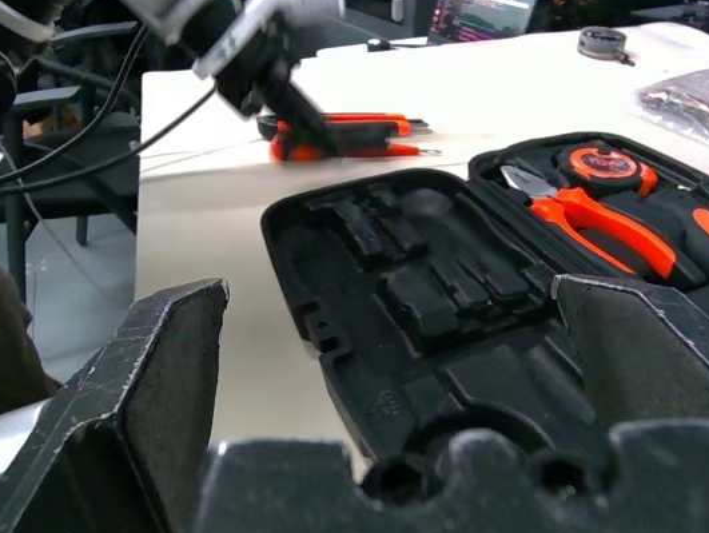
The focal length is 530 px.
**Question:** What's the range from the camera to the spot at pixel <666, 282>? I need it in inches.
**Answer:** 11.5 in

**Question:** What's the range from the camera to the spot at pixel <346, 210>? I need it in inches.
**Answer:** 13.5 in

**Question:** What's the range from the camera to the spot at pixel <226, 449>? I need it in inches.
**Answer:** 2.0 in

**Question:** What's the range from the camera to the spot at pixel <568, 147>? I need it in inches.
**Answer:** 15.9 in

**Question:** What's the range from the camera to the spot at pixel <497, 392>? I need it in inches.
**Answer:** 8.9 in

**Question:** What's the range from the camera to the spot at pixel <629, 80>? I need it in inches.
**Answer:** 24.6 in

